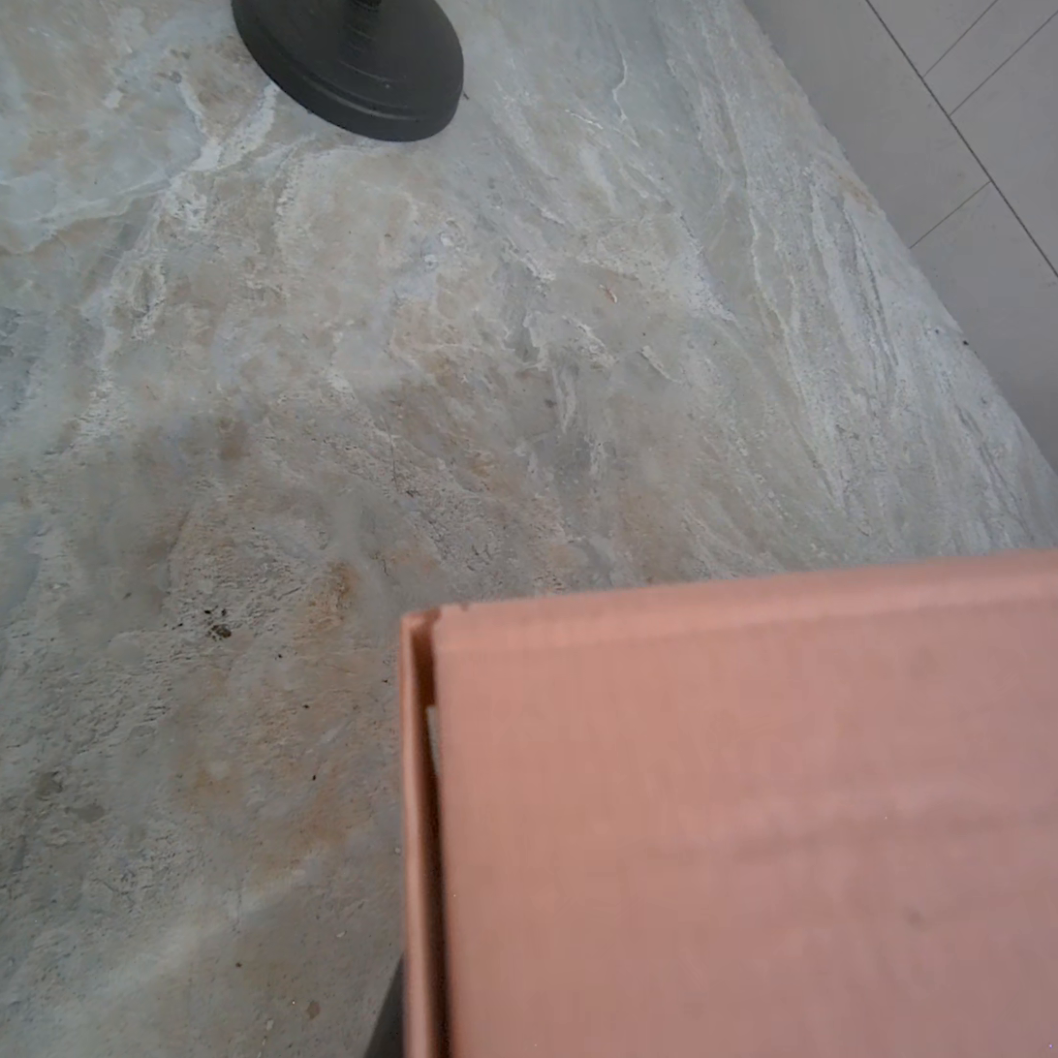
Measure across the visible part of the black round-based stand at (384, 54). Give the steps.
Real size ≈ 10.7 cm
Edge pixels: (253, 54), (461, 54)
Apparent size = 461 − 253 = 208 px
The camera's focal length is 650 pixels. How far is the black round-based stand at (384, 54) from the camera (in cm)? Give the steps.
Distance from the camera = focal length × real size / apparent size = 650 × 10.7 / 208 = 33.4 cm
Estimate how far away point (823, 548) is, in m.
0.350
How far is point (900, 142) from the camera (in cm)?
55.4
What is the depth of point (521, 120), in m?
0.369
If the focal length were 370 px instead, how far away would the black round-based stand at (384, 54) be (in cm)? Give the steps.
Distance from the camera = focal length × real size / apparent size = 370 × 10.7 / 208 = 19.0 cm
